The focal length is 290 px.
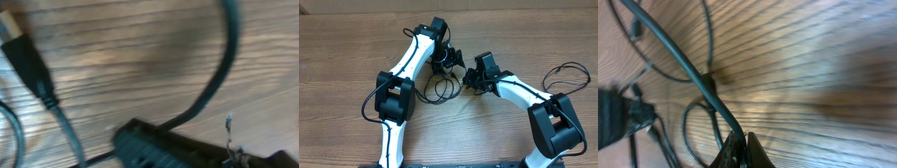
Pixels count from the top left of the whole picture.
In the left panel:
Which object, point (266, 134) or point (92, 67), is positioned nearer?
point (92, 67)

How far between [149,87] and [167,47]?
0.111 feet

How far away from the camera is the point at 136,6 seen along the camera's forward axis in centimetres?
16.1

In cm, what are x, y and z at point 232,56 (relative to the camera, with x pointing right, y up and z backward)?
(6.6, 2.3, -25.0)

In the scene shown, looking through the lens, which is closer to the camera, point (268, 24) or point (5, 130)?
point (5, 130)

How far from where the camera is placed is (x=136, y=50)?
183 mm

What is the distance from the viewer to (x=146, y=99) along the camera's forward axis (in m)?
0.219

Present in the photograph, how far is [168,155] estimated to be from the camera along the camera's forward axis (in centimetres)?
14.1

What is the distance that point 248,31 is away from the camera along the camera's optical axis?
240 millimetres

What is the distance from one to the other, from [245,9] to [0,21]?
0.171m

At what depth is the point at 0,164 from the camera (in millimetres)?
175

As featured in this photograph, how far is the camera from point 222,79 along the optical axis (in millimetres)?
264

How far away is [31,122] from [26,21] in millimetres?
68

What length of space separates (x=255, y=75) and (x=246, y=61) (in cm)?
3.3

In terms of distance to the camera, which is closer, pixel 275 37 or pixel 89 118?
pixel 89 118

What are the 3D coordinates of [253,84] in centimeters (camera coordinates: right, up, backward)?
(10.0, 0.1, -30.4)

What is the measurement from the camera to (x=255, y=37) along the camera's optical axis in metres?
0.252
